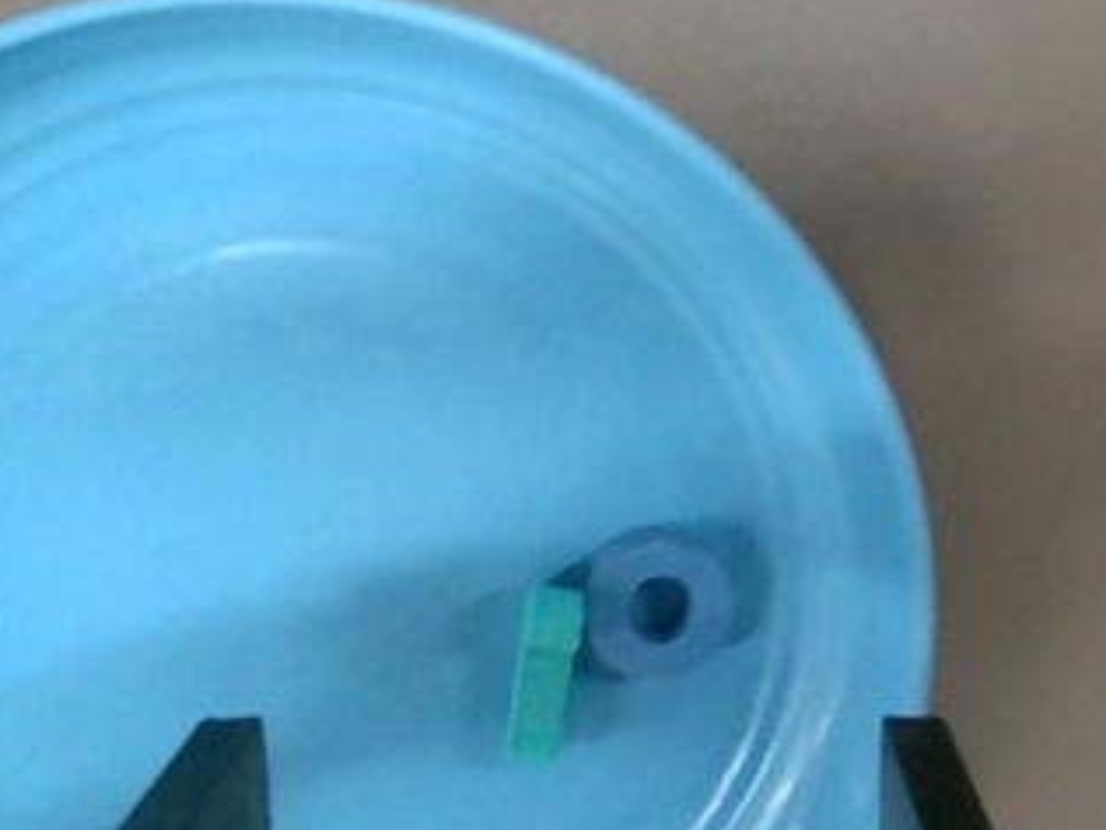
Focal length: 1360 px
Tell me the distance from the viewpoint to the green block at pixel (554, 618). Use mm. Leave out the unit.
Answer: 218
